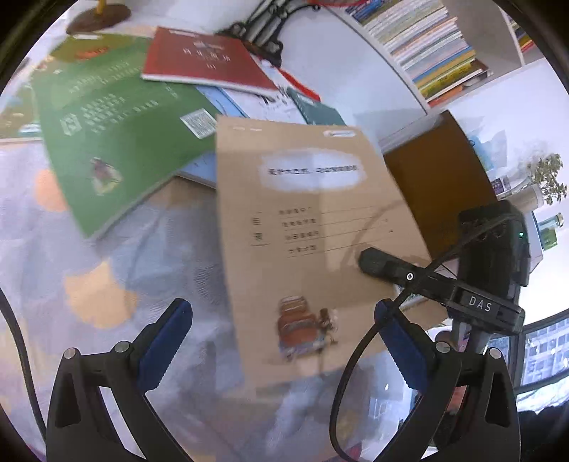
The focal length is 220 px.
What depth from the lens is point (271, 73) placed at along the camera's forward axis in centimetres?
28.3

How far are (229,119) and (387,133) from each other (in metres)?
0.516

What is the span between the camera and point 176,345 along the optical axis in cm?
8.1

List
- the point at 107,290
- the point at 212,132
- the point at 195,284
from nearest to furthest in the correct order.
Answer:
the point at 107,290, the point at 195,284, the point at 212,132

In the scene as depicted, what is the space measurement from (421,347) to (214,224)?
16.2 cm

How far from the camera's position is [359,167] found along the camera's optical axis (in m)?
0.184

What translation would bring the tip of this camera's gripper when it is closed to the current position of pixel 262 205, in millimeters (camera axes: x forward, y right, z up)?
(20, -14, 56)

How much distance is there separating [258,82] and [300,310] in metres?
0.257

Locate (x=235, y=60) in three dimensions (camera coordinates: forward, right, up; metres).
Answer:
(0.228, -0.066, 0.247)

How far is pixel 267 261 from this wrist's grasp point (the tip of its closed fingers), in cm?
2.2

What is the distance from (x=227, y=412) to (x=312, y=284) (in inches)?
4.92

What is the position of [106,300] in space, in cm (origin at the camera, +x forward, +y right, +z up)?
(10.5, -11.7, -4.3)

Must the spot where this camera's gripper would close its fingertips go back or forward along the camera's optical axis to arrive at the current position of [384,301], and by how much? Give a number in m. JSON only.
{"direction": "back", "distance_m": 0.033}

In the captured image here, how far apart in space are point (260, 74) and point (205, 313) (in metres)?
0.293

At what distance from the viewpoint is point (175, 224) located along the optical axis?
0.496ft

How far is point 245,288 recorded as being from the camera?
5.10 inches

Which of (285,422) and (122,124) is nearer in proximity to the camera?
(122,124)

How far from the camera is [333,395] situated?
0.191m

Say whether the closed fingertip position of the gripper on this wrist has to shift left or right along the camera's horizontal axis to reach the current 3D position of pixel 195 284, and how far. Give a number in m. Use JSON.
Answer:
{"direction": "left", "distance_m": 0.064}

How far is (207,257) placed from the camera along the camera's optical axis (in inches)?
6.29

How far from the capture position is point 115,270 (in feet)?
0.377

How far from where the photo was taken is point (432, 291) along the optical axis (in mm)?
108

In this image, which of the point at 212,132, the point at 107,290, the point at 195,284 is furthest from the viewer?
the point at 212,132

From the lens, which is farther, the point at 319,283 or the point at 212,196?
the point at 212,196

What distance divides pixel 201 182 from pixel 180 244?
54mm

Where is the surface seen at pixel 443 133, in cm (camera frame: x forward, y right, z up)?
(40.6, 41.7, 26.9)

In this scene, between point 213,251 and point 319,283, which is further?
point 213,251
